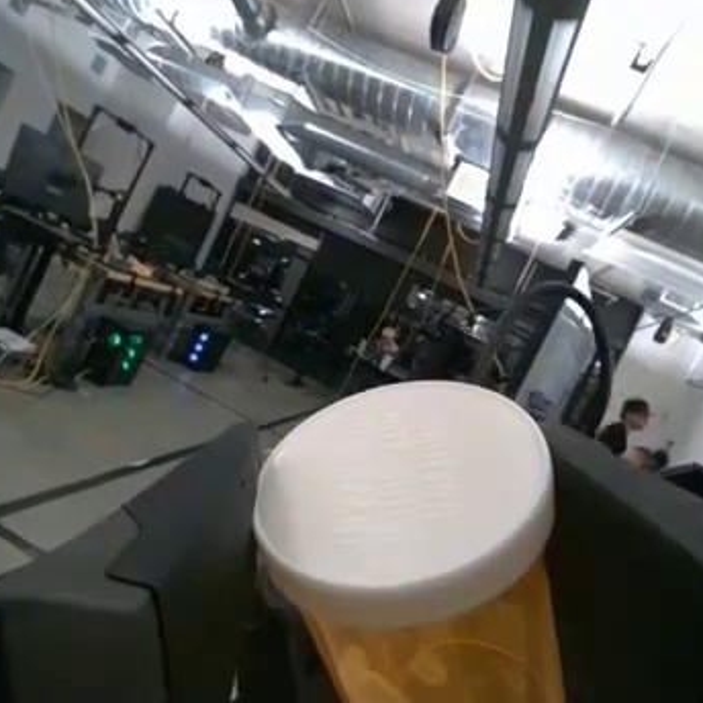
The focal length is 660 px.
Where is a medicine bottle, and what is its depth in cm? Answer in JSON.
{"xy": [407, 579], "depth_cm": 8.0}
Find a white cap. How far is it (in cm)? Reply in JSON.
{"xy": [407, 503], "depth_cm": 8.8}
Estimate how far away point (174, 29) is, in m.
4.813
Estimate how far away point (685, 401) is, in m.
5.405
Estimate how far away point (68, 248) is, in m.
4.057
